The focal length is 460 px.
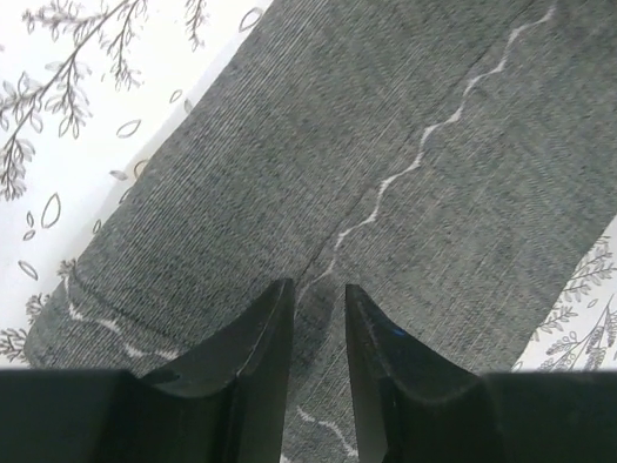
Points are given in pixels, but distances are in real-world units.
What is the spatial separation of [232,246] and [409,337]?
0.076 meters

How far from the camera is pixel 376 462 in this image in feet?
0.236

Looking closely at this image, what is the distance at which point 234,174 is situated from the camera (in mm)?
146

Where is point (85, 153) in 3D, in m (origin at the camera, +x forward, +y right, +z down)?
(0.145, -0.070, -0.024)

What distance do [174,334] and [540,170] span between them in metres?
0.146

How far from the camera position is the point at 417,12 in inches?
5.70

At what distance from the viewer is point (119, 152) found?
147mm

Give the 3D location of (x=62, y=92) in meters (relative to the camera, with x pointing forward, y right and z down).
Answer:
(0.140, -0.074, -0.042)

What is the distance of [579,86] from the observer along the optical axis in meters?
0.167

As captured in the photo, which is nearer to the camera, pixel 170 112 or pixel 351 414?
pixel 170 112

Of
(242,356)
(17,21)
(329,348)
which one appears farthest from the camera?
(329,348)

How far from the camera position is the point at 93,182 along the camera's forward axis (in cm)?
14.8

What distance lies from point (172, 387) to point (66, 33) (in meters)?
0.117

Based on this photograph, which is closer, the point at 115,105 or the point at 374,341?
the point at 374,341

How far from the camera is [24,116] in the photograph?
0.139 metres

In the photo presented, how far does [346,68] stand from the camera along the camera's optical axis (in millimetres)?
144

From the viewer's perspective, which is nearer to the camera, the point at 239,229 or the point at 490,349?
the point at 239,229

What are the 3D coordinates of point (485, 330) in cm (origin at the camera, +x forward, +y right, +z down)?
(17.9, 7.0, 3.9)

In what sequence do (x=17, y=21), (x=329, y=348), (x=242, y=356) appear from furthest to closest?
(x=329, y=348)
(x=17, y=21)
(x=242, y=356)

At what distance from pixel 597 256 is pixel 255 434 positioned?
0.188 m

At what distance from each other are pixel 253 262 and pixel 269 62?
64 mm

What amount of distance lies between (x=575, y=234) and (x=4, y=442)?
19.6cm

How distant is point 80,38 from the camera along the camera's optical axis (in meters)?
0.137
